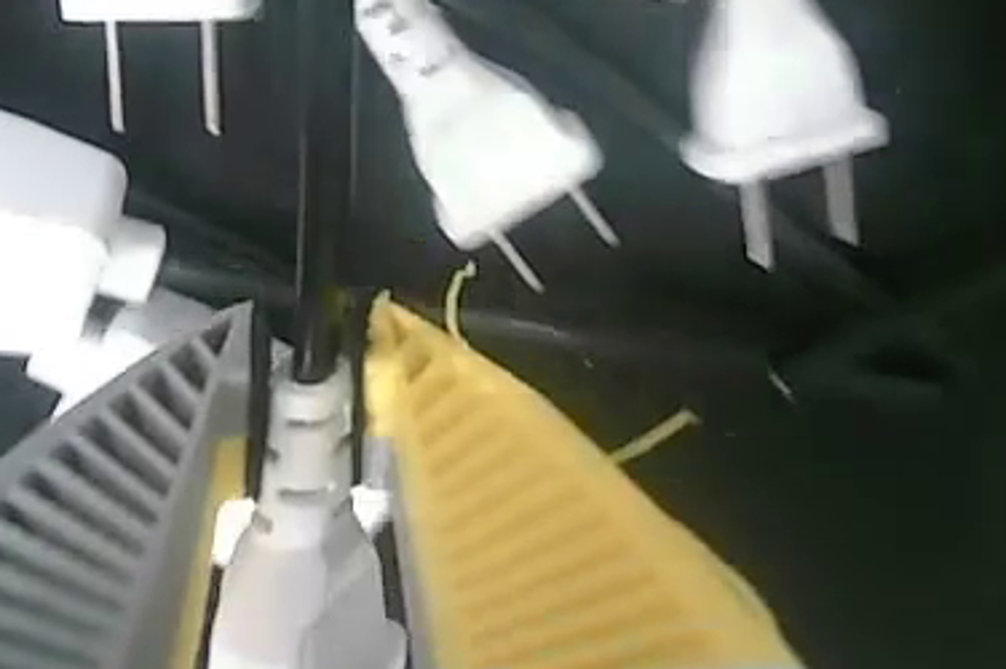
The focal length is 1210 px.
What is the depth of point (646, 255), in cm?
18.3
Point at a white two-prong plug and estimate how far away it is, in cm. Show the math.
Pixel: (779, 100)
Opposite edges: (693, 101), (850, 48)
Span in the image = sqrt((850 - 693)^2 + (101 - 48)^2) = 166 px
Physical span ≈ 2.1 cm
Distance = focal length * physical span / span in the image = 1210 * 2.1 / 166 = 15.3 cm
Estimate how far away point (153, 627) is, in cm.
8.9
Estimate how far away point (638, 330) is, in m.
0.19
